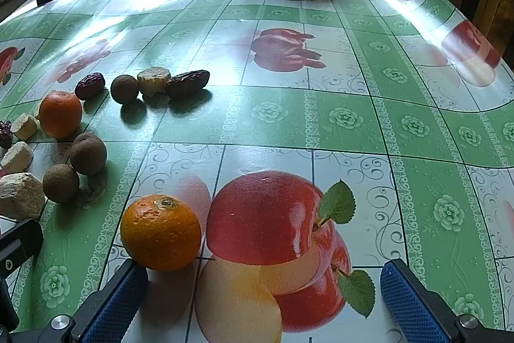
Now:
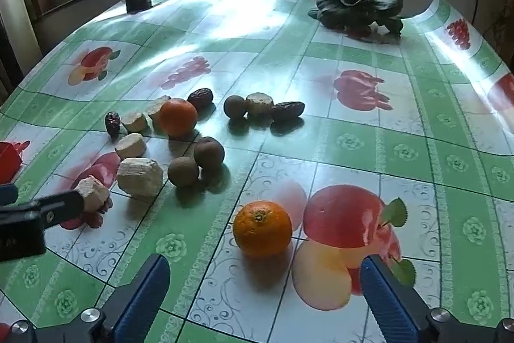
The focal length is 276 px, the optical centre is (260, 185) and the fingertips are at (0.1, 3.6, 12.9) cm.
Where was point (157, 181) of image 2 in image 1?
[36, 200]
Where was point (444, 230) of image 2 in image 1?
[408, 220]
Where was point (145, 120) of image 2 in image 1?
[33, 124]
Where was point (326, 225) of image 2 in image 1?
[240, 235]
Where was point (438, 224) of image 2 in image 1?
[400, 212]
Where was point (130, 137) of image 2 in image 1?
[14, 148]
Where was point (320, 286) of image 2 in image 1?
[237, 325]
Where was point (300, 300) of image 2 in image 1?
out of view
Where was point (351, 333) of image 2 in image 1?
out of view
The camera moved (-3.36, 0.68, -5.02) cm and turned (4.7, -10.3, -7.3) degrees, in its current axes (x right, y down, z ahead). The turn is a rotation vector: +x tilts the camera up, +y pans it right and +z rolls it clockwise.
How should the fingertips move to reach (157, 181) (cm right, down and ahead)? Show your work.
Match in image 1: (36, 200)
Lens distortion: too large to triangulate
Depth ≈ 19.3 cm
Right of the camera ≈ -7.6 cm
Down from the camera ≈ -0.2 cm
From the fingertips = (right, down, depth) − fingertips = (-7.6, -0.2, 19.3) − (0.1, 3.6, 12.9) = (-7.7, -3.8, 6.4) cm
Would the fingertips close on that exact spot? no
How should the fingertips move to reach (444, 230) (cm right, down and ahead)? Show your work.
Match in image 1: (408, 220)
Lens distortion: too large to triangulate
Depth ≈ 16.0 cm
Right of the camera ≈ 12.8 cm
Down from the camera ≈ 3.2 cm
From the fingertips = (right, down, depth) − fingertips = (12.8, 3.2, 16.0) − (0.1, 3.6, 12.9) = (12.7, -0.4, 3.1) cm
Would the fingertips close on that exact spot? no
